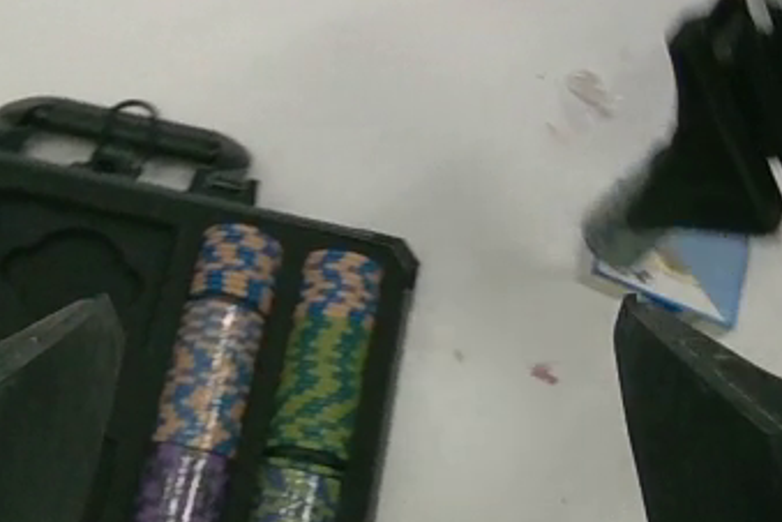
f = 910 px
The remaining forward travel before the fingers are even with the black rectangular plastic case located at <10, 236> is 19 centimeters.
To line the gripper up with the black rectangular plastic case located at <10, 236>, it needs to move 19 centimeters left.
